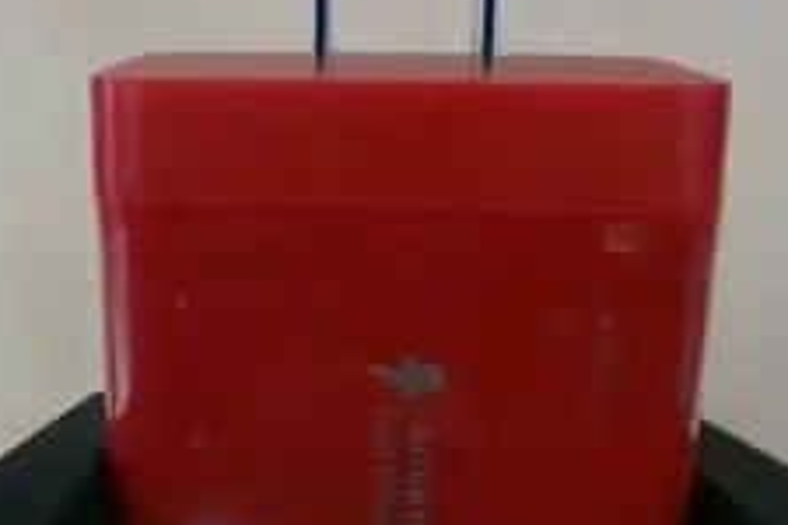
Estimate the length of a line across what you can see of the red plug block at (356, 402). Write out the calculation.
Physical size: about 4.3 cm
Opposite edges: (105, 390), (696, 419)
Size in the image = sqrt((696 - 105)^2 + (419 - 390)^2) = 592 px
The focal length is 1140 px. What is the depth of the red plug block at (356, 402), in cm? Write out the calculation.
Distance = focal length * physical size / size in the image = 1140 * 4.3 / 592 = 8.3 cm
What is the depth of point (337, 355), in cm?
8.2
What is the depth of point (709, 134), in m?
0.08
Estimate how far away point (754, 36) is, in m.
0.17
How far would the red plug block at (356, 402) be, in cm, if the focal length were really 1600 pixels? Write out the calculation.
Distance = focal length * physical size / size in the image = 1600 * 4.3 / 592 = 11.6 cm
